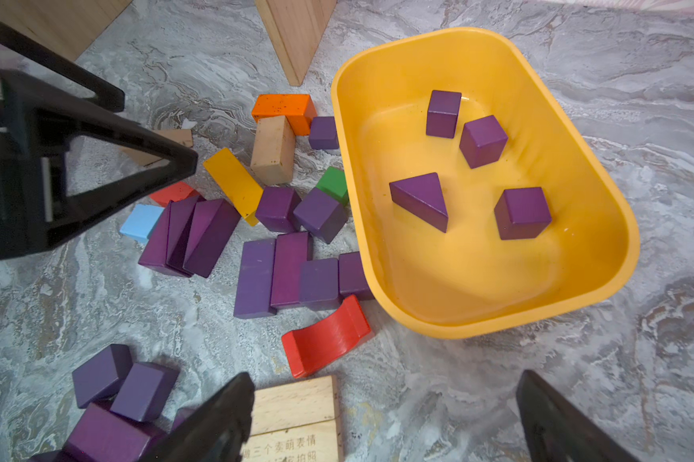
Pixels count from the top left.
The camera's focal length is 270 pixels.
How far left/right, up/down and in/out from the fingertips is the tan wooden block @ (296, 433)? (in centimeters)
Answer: left: 5.6, down: 9.8, forward: 3.9
